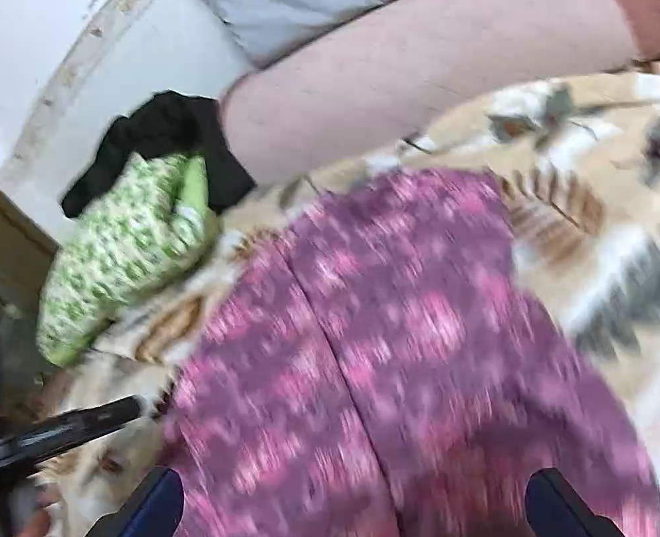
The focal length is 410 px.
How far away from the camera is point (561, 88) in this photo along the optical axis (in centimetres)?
41.2

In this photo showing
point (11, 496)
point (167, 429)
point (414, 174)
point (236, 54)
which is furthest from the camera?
point (236, 54)

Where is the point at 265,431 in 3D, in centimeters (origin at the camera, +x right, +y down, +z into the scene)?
(-5.5, 13.3, 31.7)

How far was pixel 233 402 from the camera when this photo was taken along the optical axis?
14.20 inches

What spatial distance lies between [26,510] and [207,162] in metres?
0.596

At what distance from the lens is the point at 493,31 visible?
0.437 meters

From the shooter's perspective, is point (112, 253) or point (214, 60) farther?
point (214, 60)

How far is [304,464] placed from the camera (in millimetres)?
275

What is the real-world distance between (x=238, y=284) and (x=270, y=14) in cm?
46.6

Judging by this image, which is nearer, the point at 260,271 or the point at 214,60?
the point at 260,271

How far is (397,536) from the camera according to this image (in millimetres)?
203

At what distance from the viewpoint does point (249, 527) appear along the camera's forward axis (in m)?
0.254

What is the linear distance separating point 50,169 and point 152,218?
31.53 inches

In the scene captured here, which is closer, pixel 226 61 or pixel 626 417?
pixel 626 417

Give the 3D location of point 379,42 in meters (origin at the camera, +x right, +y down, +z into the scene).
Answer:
(0.065, -0.327, 0.518)

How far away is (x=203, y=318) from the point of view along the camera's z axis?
0.549 meters

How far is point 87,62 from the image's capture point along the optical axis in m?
0.815

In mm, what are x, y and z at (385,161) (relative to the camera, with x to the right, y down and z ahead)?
(73, -146, 538)

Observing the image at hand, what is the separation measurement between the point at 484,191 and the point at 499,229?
6.7cm

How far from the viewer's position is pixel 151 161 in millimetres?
699

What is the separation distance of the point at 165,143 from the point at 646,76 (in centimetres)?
75.6

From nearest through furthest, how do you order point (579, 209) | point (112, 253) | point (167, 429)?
point (579, 209) → point (167, 429) → point (112, 253)

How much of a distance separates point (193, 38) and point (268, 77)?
0.981 feet
